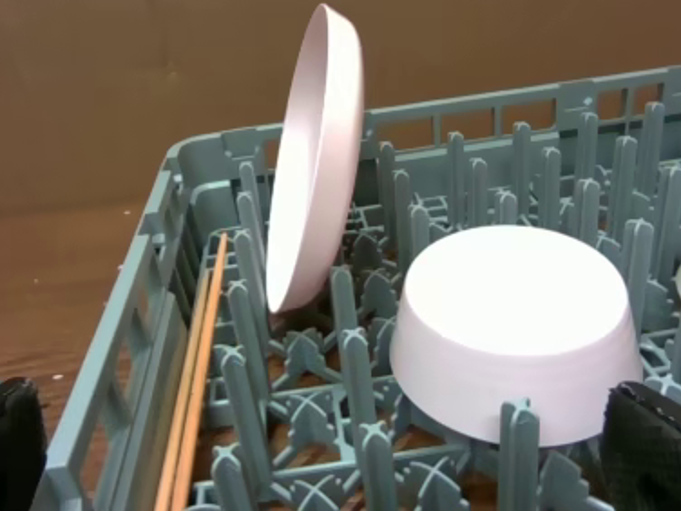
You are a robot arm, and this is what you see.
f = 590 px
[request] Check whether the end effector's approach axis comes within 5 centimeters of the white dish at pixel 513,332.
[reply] No.
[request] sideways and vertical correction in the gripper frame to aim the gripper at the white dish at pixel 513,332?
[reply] 7.9 centimeters to the right, 8.2 centimeters down.
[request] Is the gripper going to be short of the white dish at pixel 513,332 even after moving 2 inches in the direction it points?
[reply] Yes.
